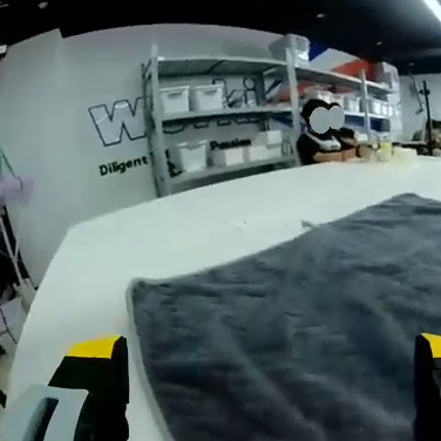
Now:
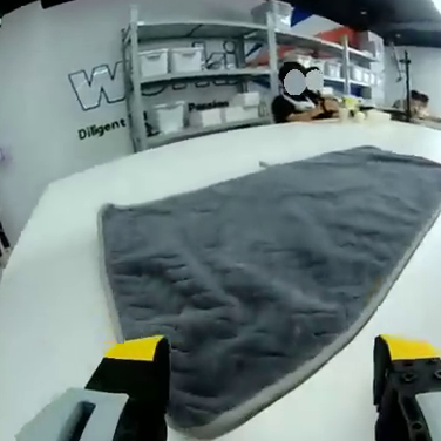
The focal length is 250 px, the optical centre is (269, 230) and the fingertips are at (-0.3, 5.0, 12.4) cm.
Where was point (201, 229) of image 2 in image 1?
[256, 322]
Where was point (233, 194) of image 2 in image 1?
[284, 268]
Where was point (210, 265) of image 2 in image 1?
[278, 378]
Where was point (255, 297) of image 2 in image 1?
[336, 422]
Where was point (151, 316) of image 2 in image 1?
out of view
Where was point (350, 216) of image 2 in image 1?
[416, 298]
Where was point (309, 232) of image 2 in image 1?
[379, 326]
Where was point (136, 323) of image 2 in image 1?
out of view
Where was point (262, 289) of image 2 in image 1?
[342, 411]
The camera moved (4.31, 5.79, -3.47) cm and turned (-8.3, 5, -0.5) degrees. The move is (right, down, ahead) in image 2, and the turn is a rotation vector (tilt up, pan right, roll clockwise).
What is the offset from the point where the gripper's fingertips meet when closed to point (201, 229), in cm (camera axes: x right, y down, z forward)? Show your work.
In image 1: (256, 322)
Lens distortion: too large to triangulate
Estimated depth ~ 27.8 cm
Right of the camera ~ -7.8 cm
Down from the camera ~ -0.2 cm
From the fingertips = (right, down, depth) - fingertips = (-7.8, -0.2, 27.8) - (-0.3, 5.0, 12.4) = (-7.5, -5.2, 15.4) cm
Between the fingers? no
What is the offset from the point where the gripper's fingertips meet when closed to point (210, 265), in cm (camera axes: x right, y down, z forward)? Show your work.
In image 1: (278, 378)
Lens distortion: too large to triangulate
Estimated depth ~ 21.7 cm
Right of the camera ~ -5.3 cm
Down from the camera ~ 3.1 cm
From the fingertips = (right, down, depth) - fingertips = (-5.3, 3.1, 21.7) - (-0.3, 5.0, 12.4) = (-5.0, -1.9, 9.3) cm
Between the fingers? no
